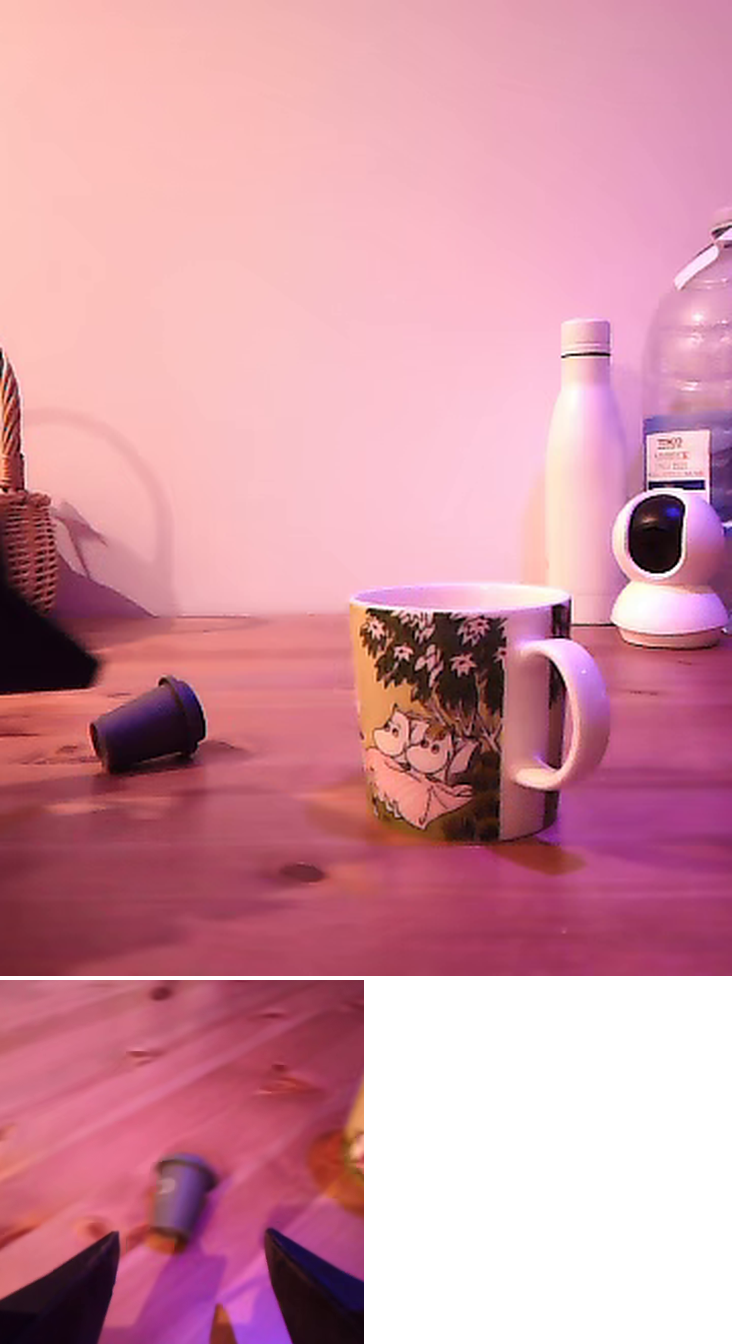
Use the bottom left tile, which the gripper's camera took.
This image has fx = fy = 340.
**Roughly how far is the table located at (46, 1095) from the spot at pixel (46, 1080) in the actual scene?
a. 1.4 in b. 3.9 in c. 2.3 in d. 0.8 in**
d

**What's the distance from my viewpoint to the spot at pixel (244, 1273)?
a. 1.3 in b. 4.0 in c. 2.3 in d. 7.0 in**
d

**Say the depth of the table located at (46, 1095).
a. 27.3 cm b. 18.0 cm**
a

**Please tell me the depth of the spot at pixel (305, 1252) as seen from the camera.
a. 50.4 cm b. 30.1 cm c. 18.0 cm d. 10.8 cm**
d

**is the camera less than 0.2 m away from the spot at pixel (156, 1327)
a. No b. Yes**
b

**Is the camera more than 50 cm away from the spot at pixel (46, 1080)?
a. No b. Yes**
a

